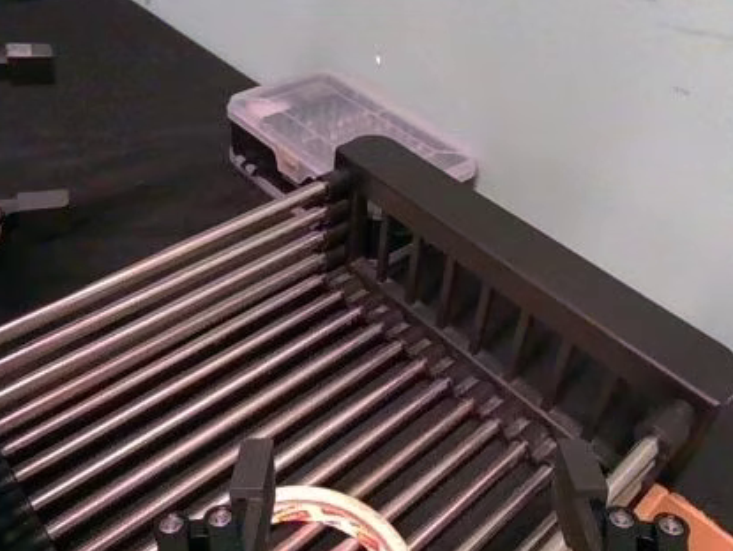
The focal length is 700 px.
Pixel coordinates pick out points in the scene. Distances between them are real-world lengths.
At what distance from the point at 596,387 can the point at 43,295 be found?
296mm

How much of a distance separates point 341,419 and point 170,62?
0.424 meters

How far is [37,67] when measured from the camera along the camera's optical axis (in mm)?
307

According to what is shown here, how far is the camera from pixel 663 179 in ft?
1.099

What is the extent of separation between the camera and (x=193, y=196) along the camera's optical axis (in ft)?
1.533

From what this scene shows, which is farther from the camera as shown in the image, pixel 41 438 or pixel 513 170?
pixel 513 170

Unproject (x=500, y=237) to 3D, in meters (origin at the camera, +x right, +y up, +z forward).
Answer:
(0.060, 0.017, 0.306)

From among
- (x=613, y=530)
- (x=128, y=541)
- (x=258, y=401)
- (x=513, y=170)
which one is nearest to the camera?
(x=613, y=530)

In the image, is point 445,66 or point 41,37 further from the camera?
point 41,37

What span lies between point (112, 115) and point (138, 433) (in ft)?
1.041

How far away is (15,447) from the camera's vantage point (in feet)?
0.987

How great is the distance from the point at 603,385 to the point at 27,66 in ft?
0.925

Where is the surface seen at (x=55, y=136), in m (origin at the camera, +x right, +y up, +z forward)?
(-0.229, 0.103, 0.516)

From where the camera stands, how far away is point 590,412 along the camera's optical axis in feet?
0.989

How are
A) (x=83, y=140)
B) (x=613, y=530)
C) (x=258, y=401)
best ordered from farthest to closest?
(x=83, y=140) > (x=258, y=401) > (x=613, y=530)

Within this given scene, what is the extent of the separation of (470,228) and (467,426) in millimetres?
97

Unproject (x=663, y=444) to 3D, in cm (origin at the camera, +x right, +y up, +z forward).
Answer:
(10.4, -5.9, 24.0)

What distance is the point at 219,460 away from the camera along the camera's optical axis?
301mm

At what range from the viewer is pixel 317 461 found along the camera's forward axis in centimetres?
31.4

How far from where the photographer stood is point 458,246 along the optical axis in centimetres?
31.3

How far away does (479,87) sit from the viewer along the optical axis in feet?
1.328

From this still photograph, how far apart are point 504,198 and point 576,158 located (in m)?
0.065

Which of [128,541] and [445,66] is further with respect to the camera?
[445,66]
